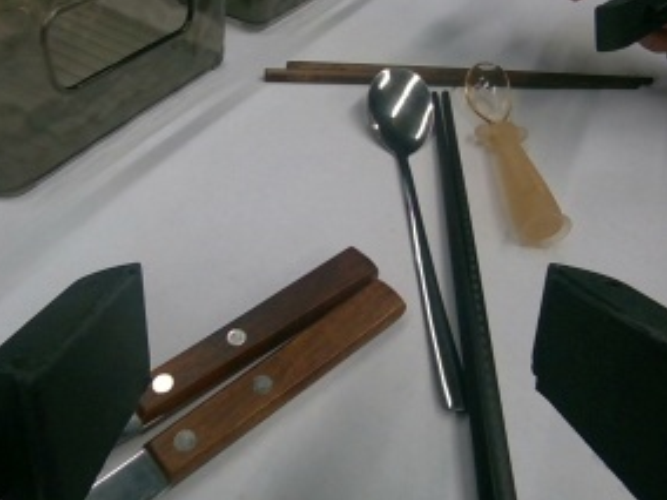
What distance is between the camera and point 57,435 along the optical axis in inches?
2.47

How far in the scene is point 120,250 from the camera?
187mm

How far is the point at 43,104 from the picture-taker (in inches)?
7.27

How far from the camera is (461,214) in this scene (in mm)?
227

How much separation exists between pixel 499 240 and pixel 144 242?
149mm

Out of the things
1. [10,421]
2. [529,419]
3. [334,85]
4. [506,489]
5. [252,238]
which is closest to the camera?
[10,421]

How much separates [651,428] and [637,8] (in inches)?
8.68

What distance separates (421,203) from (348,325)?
0.282 feet

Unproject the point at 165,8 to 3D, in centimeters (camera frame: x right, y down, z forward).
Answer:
(-7.5, -10.8, 22.4)

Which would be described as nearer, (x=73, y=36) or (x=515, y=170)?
(x=73, y=36)

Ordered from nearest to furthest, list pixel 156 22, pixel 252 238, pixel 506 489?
1. pixel 506 489
2. pixel 252 238
3. pixel 156 22

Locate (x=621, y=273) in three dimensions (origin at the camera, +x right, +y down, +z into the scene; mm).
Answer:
(123, 10, 228)

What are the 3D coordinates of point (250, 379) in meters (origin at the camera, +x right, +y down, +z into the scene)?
(-0.025, 0.039, 0.152)

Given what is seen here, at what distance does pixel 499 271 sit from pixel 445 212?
0.04m

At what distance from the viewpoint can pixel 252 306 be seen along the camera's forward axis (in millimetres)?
181

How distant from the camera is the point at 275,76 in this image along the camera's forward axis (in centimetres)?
27.9

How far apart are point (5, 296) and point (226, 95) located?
150 millimetres

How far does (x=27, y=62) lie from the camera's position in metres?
0.17

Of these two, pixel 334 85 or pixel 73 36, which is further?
pixel 334 85

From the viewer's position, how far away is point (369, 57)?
12.58 inches

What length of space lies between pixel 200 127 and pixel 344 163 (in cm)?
7.1

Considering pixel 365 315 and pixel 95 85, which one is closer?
pixel 365 315

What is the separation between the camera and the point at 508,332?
0.20m
